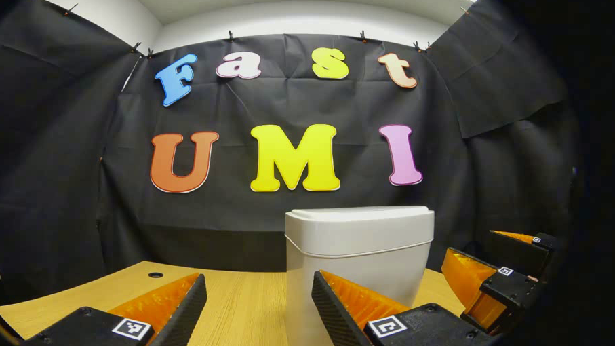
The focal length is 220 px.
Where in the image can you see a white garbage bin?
(352, 276)

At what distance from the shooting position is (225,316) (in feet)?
1.11

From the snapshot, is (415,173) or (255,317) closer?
(255,317)

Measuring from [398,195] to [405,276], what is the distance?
0.64m

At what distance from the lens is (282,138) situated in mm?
806

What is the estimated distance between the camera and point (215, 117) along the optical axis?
801 mm

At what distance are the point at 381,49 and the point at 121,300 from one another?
1.58 meters

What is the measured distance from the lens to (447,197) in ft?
2.64

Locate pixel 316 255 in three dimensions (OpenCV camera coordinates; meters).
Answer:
(0.012, 0.092, 0.202)

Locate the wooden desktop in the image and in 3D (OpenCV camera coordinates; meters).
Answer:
(237, 344), at (-0.099, 0.337, 0.248)

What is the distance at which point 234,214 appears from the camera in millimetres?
702

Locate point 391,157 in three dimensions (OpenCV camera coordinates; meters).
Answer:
(0.343, -0.072, 0.831)

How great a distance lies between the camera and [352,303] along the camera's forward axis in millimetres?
99

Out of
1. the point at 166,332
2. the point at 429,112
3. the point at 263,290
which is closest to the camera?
the point at 166,332

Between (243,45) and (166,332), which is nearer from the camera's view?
(166,332)

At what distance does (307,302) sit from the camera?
204 millimetres

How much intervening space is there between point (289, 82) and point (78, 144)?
0.94m

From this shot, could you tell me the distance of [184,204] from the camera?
679mm

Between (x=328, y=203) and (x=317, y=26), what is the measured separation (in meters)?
1.15
